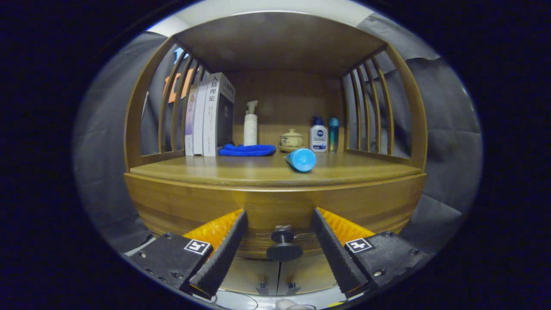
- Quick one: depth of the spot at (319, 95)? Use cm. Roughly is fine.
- The depth is 47 centimetres.
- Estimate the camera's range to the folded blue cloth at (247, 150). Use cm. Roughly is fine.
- The folded blue cloth at (247, 150) sits about 34 centimetres away.
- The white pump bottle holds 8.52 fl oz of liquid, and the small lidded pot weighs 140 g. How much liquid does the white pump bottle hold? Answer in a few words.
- 8.52 fl oz
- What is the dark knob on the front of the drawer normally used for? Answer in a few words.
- Pulling the drawer open
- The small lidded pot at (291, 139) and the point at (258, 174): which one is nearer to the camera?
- That's the point at (258, 174).
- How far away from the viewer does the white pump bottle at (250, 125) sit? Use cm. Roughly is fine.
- Approximately 43 centimetres.
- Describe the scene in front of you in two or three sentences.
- I'm facing a wooden cabinet with an open shelf above a closed drawer that has a dark knob. On the shelf are some upright books, a white pump bottle, a bundled blue cloth, a small lidded pot, a few other bottles and a light blue tube lying near the front edge. My two gripper fingers, with orange inner parts, are in the foreground.
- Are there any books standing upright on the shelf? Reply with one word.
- Yes
